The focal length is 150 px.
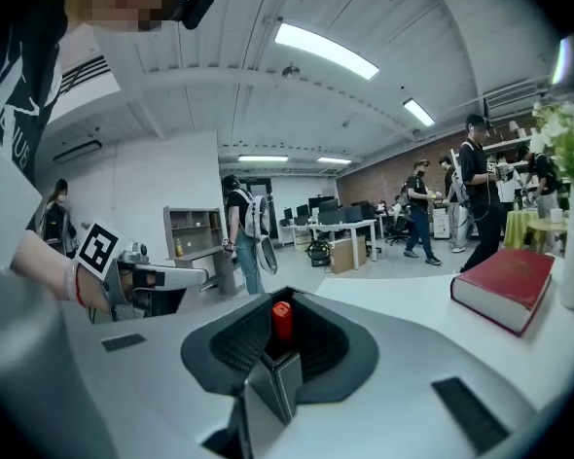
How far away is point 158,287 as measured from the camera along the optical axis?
14.3cm

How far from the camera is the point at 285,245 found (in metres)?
4.85

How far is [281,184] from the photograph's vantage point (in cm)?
457.7

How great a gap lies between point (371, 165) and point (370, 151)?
0.48 metres

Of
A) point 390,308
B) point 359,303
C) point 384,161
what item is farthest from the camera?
point 384,161

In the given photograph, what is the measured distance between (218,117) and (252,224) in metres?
2.10

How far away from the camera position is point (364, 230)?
2991 millimetres

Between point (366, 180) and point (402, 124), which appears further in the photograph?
point (366, 180)

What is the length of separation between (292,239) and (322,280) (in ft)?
9.12

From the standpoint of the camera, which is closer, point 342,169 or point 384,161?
point 384,161

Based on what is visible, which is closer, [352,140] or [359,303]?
[359,303]

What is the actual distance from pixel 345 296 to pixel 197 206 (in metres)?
2.54

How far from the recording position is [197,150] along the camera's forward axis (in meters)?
2.13

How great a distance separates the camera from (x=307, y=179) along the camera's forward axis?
4841 mm

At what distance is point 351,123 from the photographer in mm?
2656

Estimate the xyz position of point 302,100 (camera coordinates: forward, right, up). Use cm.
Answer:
(193.5, 27.2, 212.4)

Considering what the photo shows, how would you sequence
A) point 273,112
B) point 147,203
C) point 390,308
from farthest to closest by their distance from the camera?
point 273,112
point 147,203
point 390,308

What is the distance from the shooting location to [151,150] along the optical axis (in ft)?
5.83

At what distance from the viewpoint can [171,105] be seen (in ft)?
4.48

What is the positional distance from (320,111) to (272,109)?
0.90m

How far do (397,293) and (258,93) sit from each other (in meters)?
2.64

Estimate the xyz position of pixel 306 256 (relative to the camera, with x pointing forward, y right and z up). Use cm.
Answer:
(356.0, 48.8, -65.6)

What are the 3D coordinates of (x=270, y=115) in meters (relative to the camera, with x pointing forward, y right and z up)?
(2.216, -0.274, 2.061)
